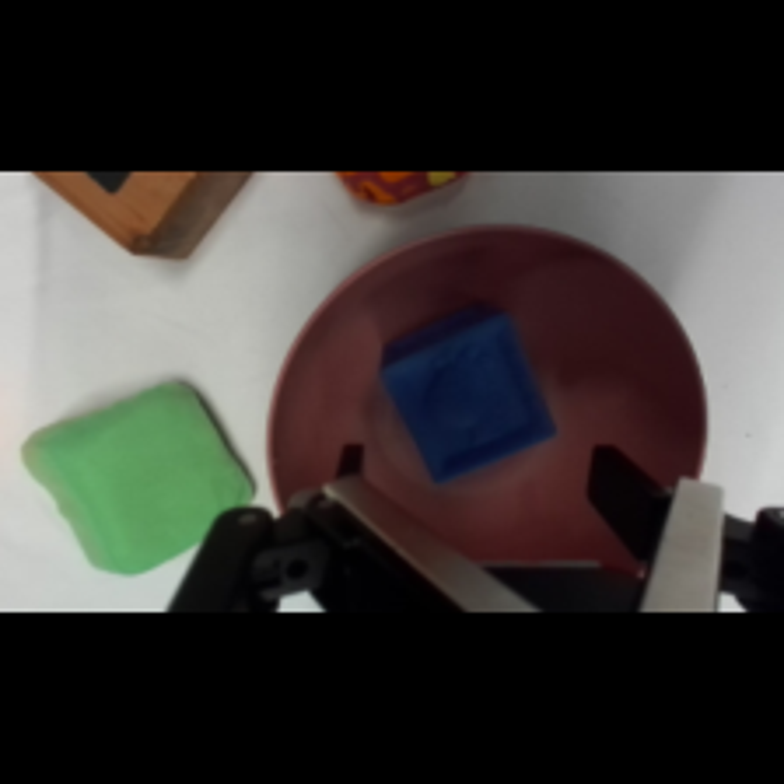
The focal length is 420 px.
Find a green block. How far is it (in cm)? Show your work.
Position in the image: (138, 477)
Endpoints: (99, 406), (187, 549)
Size in pixels = sqrt((187 - 99)^2 + (549 - 406)^2) = 168 px
Real size: about 7.9 cm
Depth = focal length * real size / size in pixels = 420 * 7.9 / 168 = 19.8 cm
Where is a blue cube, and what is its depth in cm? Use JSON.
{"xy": [467, 393], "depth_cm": 16.8}
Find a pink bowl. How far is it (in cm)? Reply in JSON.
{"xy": [649, 334], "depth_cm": 17.0}
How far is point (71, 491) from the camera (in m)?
0.189
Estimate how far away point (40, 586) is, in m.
0.251
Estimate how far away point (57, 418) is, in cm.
22.8
